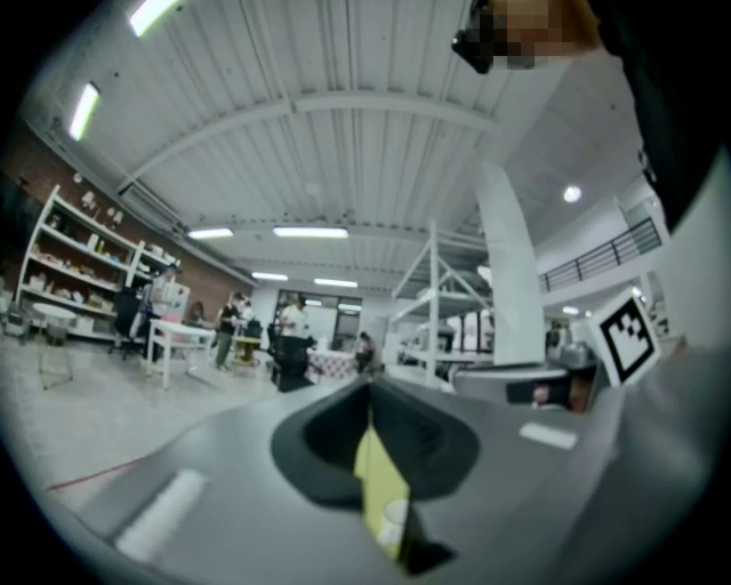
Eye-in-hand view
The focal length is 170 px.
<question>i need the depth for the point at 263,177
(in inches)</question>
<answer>71.3</answer>
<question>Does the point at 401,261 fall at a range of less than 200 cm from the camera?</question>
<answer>No.</answer>
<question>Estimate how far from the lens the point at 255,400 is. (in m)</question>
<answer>1.832</answer>
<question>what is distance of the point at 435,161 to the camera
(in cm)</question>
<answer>147.9</answer>
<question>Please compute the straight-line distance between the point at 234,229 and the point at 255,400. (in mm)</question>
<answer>3015</answer>
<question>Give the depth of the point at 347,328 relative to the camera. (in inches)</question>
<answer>203.6</answer>
